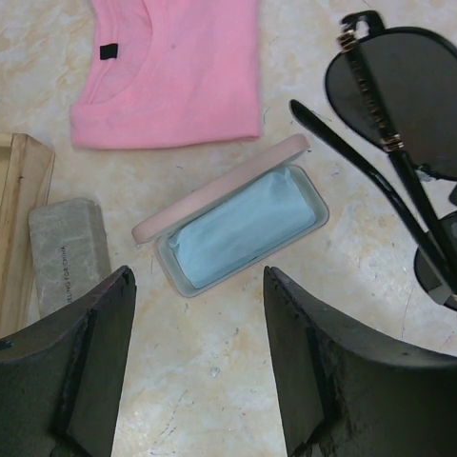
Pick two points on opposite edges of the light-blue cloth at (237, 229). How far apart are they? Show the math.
Real size ~ 13.5 cm
Edges: (179, 265), (300, 193)
Apparent size = sqrt((300 - 179)**2 + (265 - 193)**2) = 141 px
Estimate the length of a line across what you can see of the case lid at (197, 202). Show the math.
Real size ~ 15.7 cm
Edges: (135, 239), (305, 139)
Apparent size = sqrt((305 - 135)**2 + (239 - 139)**2) = 197 px
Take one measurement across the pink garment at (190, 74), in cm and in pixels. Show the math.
Real size ~ 18.5 cm
Edges: (89, 74), (257, 74)
Apparent size = 257 - 89 = 168 px
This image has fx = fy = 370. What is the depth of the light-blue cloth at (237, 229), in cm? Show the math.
Depth = focal length * real size / apparent size = 370 * 13.5 / 141 = 35.4 cm
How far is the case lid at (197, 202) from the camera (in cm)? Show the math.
Depth = focal length * real size / apparent size = 370 * 15.7 / 197 = 29.5 cm
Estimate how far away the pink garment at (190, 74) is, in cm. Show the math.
Depth = focal length * real size / apparent size = 370 * 18.5 / 168 = 40.7 cm
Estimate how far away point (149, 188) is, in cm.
39.1
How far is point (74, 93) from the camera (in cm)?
42.4
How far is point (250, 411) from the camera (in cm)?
34.2
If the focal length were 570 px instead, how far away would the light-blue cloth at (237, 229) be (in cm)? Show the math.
Depth = focal length * real size / apparent size = 570 * 13.5 / 141 = 54.6 cm
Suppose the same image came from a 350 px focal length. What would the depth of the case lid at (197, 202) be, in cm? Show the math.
Depth = focal length * real size / apparent size = 350 * 15.7 / 197 = 27.9 cm
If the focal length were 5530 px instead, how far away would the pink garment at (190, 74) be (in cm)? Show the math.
Depth = focal length * real size / apparent size = 5530 * 18.5 / 168 = 609.0 cm
